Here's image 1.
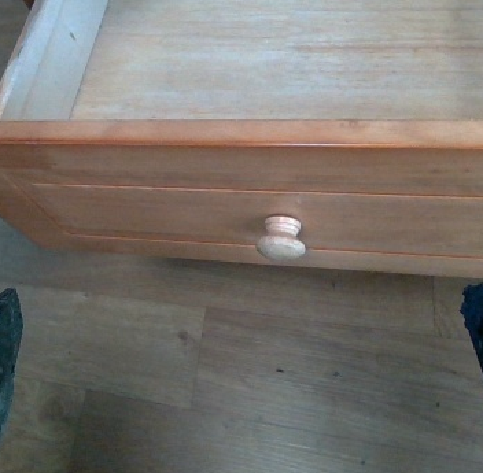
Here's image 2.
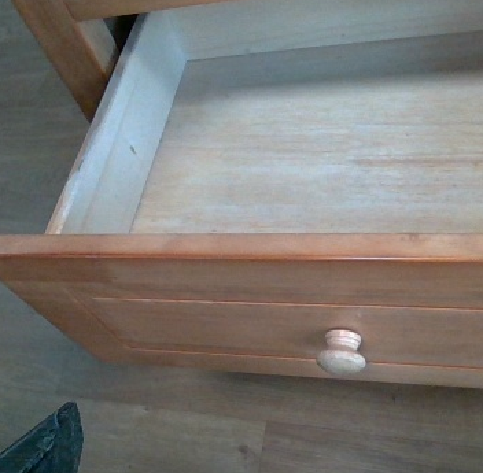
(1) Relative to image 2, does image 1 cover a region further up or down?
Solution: down
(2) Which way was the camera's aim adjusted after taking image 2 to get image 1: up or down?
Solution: down
